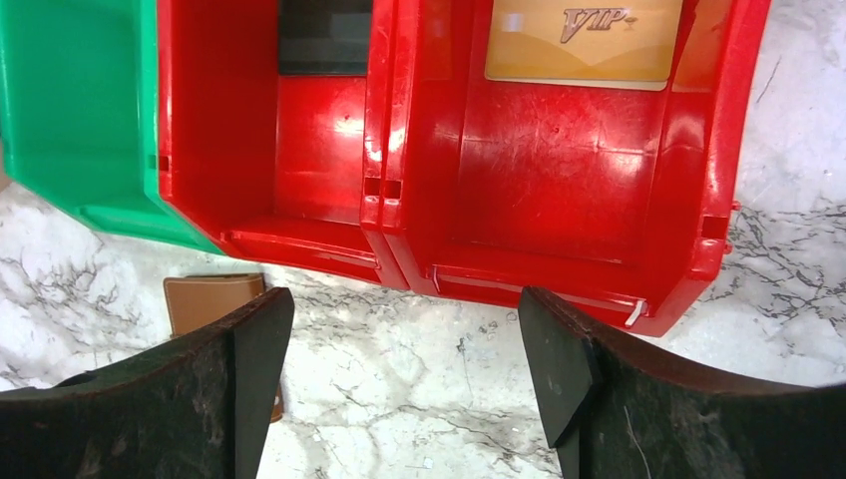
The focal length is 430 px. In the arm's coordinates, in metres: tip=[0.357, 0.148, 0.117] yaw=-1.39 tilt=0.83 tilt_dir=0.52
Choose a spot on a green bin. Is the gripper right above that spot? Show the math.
Green bin: at (78, 45)
Where the gripper would land: (452, 269)
Error right in the picture: about -0.228 m
Error up in the picture: about 0.125 m
Picture right, in the arm's axes = (cos(yaw), sin(yaw)) = (cos(-1.39), sin(-1.39)) = (0.180, -0.984)
Picture up, in the arm's axes = (-sin(yaw), cos(yaw)) = (0.984, 0.180)
Move = error right * picture right + error up * picture up = -0.228 * (0.180, -0.984) + 0.125 * (0.984, 0.180) = (0.082, 0.247) m
New position = tip + move = (0.357, 0.148) + (0.082, 0.247) = (0.439, 0.395) m
Distance to move = sqrt(0.082^2 + 0.247^2) = 0.260 m
Lined up (within 0.02 m)? 0.260 >= 0.02, so no
